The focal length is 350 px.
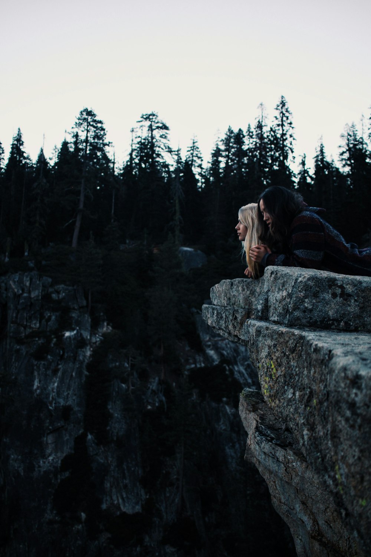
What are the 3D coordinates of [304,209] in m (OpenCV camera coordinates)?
(1.25, -0.72, 3.70)

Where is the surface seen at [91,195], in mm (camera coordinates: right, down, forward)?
(-9577, -8373, 35688)

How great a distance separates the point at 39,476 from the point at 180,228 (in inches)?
1290

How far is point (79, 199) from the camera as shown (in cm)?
3550

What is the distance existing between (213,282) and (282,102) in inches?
1046

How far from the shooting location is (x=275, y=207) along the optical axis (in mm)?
3672

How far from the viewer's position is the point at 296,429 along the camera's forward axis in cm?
213

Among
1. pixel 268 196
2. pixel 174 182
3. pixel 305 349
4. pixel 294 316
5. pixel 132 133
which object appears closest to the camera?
pixel 305 349

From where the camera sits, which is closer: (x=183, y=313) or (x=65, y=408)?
(x=65, y=408)

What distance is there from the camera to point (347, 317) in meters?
2.59

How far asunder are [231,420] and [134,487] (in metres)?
8.75

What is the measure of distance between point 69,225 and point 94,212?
405 centimetres

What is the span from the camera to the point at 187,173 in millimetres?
50969

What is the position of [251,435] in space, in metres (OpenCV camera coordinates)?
(0.73, 1.72, 3.86)

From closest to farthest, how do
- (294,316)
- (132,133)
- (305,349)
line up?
(305,349) → (294,316) → (132,133)

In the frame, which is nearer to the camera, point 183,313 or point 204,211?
point 183,313

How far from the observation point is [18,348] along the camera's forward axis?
88.4 ft

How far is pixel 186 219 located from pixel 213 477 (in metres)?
32.3

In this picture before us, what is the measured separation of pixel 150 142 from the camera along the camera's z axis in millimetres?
50406

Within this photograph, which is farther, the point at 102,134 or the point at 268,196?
the point at 102,134

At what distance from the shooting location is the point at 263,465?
3775 mm

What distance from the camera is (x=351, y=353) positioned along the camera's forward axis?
66.2 inches

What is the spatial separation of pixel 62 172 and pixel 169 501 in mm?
31719
